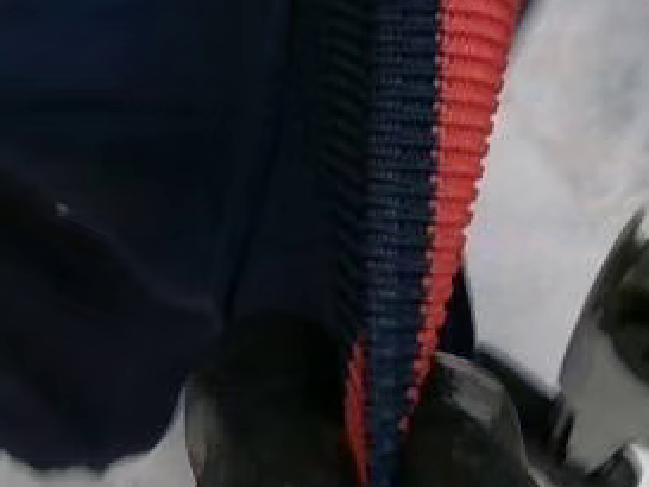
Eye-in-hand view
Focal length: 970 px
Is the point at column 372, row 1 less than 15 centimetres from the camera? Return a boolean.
true
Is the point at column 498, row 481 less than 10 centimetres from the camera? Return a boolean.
true
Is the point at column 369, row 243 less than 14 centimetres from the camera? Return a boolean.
true
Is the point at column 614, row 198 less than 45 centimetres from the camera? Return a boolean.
false
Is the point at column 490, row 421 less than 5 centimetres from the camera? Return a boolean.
false
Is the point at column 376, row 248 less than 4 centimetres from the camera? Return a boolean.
false
